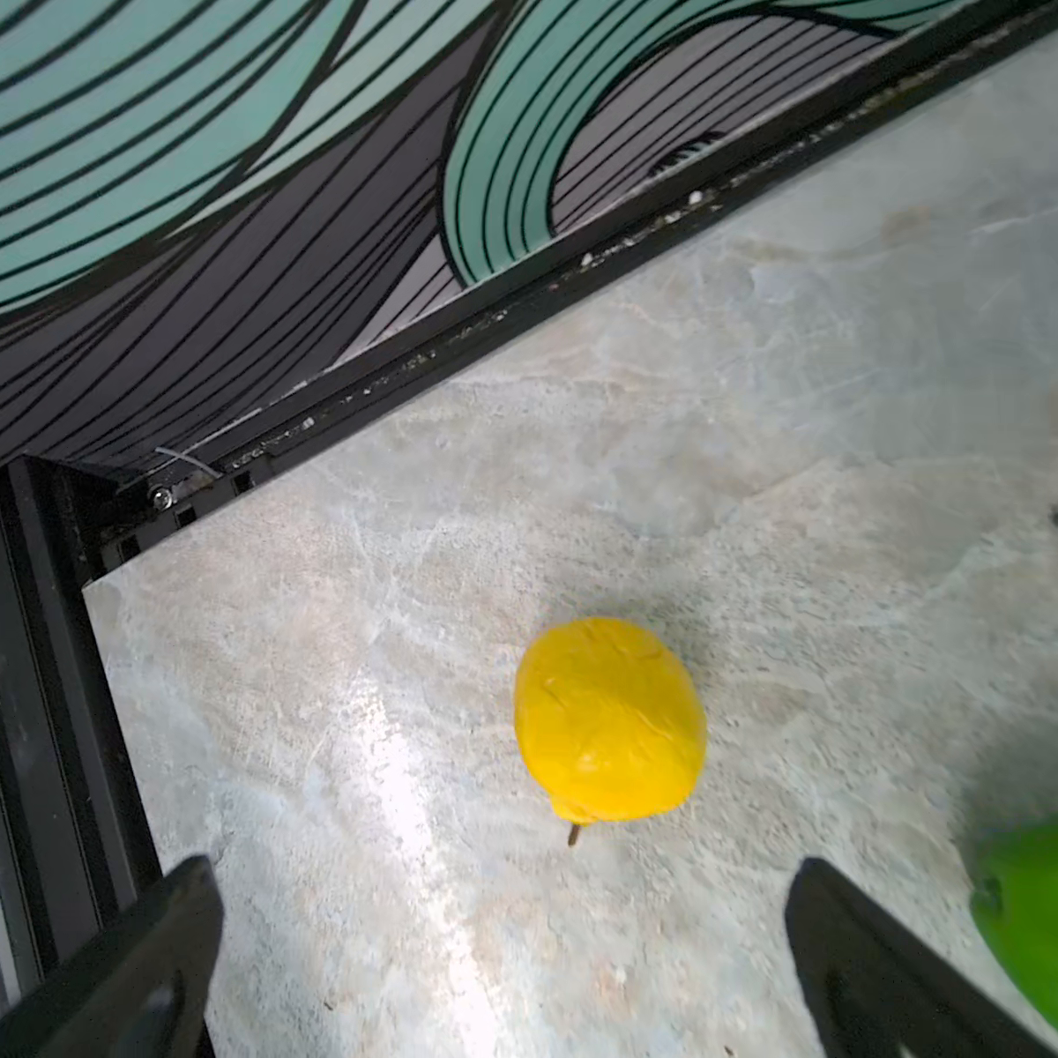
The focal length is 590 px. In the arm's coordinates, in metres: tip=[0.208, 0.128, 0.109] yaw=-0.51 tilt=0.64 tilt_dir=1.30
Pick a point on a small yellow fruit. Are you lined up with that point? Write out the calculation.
Small yellow fruit: at (610, 725)
Spot straight below the gripper: (542, 787)
Error right in the image ≈ 0.018 m
Error up in the image ≈ 0.016 m
Image right, in the arm's axes = (cos(yaw), sin(yaw)) = (cos(-0.51), sin(-0.51)) = (0.873, -0.488)
Image up, in the arm's axes = (-sin(yaw), cos(yaw)) = (0.488, 0.873)
Move = error right × image right + error up × image up = 0.018 × (0.873, -0.488) + 0.016 × (0.488, 0.873) = (0.024, 0.005) m
Goal = tip + move = (0.208, 0.128) + (0.024, 0.005) = (0.232, 0.133) m
Distance to move = √(0.024² + 0.005²) = 0.025 m
Lined up (within 0.02 m)? 0.025 ≥ 0.02, so no
